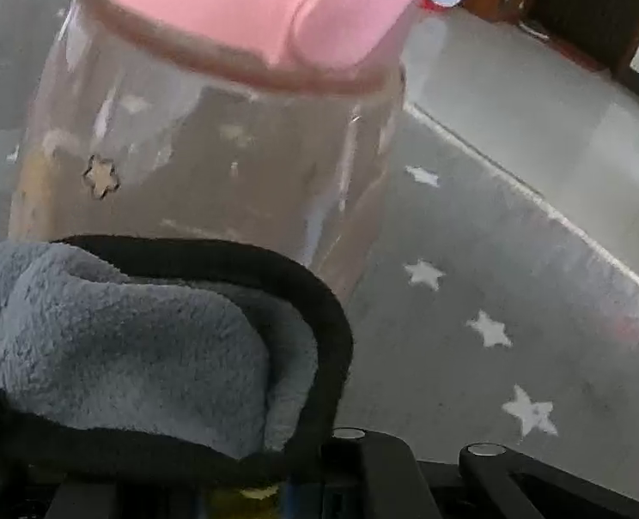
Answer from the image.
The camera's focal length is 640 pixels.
Q1. camera to the surface at (410,133) distance pls
Spell it out.
A1. Four hundred seventy-one millimetres.

Q2. What distance separates the surface at (416,503) from the surface at (605,511)? Spell it out.
A2. Twenty-seven millimetres.

Q3. Along the viewing direction, how far away is the surface at (416,503)? Spell it out.
A3. Eighty-five millimetres.

Q4. What is the depth value of the surface at (155,377)? Spell it out.
A4. Ninety-six millimetres.

Q5. For this image, is the surface at (161,323) less than 73 millimetres away from the camera? Write 1 for yes and 0 for no.
A5. 0

Q6. Is the surface at (605,511) less than 200 millimetres from the camera? Write 1 for yes and 0 for no.
A6. 1

